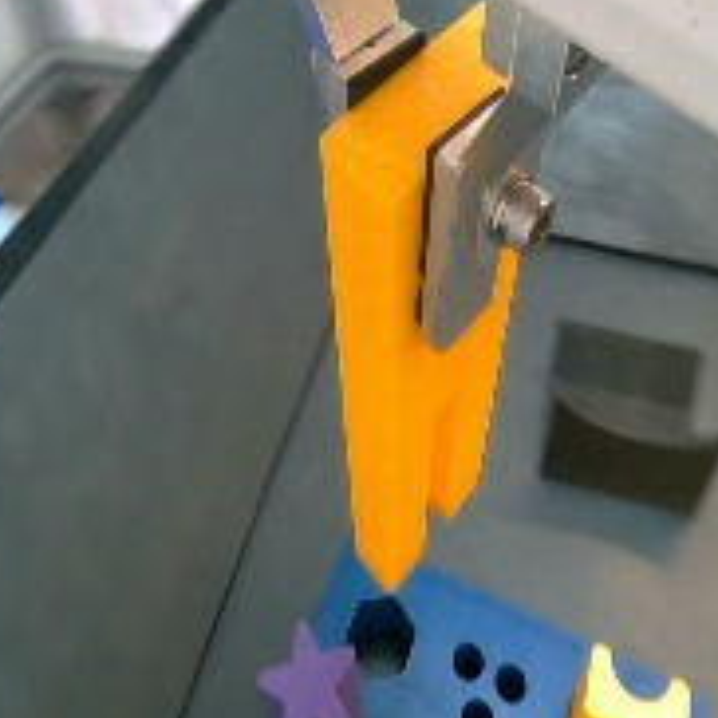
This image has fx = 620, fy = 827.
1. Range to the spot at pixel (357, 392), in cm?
About 15.8cm from the camera.
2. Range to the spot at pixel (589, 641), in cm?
About 41.7cm from the camera.
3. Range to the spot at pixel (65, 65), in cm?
About 94.6cm from the camera.
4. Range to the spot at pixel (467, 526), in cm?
About 47.0cm from the camera.
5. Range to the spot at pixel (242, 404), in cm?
About 49.3cm from the camera.
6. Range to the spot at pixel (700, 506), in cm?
About 46.7cm from the camera.
